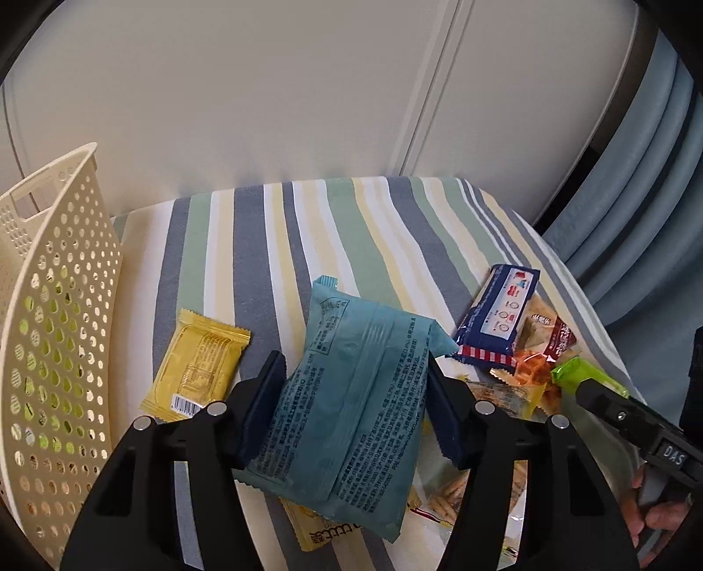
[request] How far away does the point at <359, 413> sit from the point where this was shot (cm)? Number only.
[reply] 9.3
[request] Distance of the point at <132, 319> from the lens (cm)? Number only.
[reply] 15.3
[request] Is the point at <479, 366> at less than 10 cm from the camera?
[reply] Nope
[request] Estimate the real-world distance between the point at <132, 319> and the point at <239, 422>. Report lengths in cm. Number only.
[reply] 15.5
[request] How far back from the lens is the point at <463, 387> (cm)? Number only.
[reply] 8.5
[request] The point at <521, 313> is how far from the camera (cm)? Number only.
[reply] 19.2
